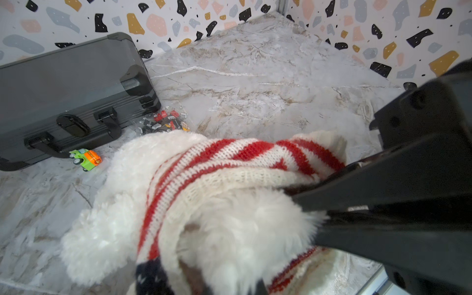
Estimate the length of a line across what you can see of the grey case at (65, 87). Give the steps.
True span ≈ 23.1 cm
Endpoints: (55, 50), (83, 147)
Span in the image = √((83 − 55)² + (147 − 50)²) = 101 px
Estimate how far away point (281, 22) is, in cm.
61.2
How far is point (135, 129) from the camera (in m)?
0.392
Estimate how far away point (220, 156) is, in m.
0.089
